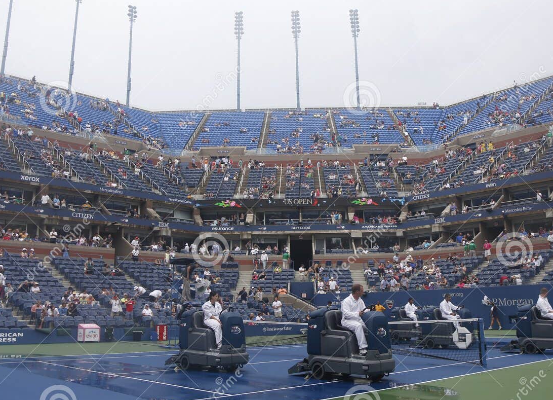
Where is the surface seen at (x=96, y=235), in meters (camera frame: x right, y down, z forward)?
(-12.49, 2.45, 37.05)

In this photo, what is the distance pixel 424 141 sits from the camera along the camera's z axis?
50.2 meters

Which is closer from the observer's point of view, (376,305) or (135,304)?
(376,305)

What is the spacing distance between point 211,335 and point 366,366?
148 inches

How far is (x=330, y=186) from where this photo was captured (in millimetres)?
43937

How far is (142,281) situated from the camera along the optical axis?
3106 cm

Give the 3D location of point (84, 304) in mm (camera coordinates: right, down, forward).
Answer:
(-8775, 4757, 24423)

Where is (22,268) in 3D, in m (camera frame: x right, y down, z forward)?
(-12.96, 3.50, 27.24)

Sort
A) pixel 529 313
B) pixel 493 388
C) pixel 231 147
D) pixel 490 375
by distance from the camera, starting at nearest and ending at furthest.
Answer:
1. pixel 493 388
2. pixel 490 375
3. pixel 529 313
4. pixel 231 147

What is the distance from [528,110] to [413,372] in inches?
1593

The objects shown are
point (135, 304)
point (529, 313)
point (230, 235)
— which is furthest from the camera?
point (230, 235)

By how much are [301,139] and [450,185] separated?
1692cm

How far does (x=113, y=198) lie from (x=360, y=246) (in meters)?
19.4

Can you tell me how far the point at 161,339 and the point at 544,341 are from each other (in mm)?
13346

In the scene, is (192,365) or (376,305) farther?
(376,305)

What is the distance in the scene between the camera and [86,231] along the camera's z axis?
3706 cm

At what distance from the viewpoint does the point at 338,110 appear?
5881 centimetres

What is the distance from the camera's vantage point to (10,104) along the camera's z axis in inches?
1690

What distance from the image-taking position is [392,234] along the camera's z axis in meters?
42.1

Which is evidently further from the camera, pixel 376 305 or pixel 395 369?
pixel 376 305

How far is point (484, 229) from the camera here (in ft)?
126

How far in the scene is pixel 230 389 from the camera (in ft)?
29.9

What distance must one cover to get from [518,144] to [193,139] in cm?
2986
